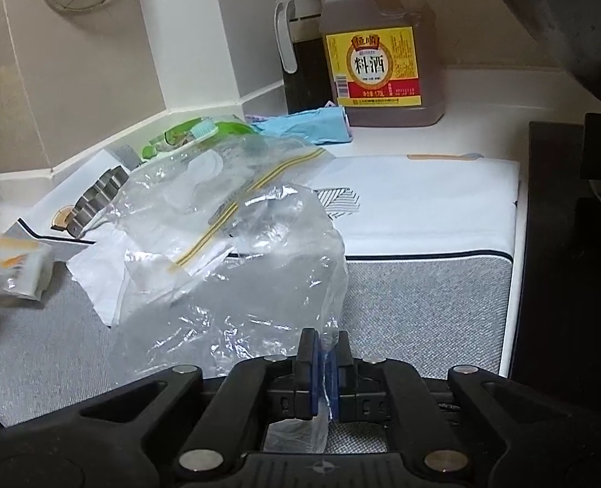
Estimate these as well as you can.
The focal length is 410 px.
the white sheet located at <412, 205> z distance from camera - 27.4 cm
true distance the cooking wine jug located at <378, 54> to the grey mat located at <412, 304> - 36.3 cm
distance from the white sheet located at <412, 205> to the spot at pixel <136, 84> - 48.3 cm
